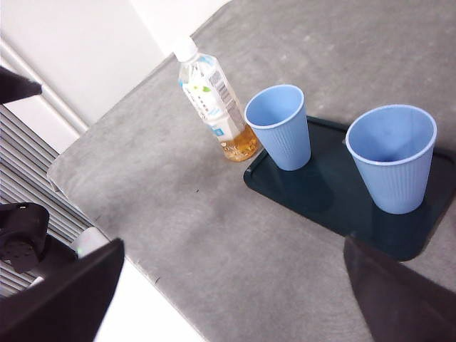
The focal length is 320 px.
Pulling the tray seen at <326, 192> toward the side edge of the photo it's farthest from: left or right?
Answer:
Left
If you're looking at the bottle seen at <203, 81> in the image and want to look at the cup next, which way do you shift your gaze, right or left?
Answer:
Right
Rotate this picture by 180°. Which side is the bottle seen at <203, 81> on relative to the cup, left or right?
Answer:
Right
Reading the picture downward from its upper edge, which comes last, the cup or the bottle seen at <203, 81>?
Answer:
The cup
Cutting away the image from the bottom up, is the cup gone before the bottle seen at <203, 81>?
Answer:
Yes
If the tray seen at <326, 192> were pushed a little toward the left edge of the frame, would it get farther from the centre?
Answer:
No
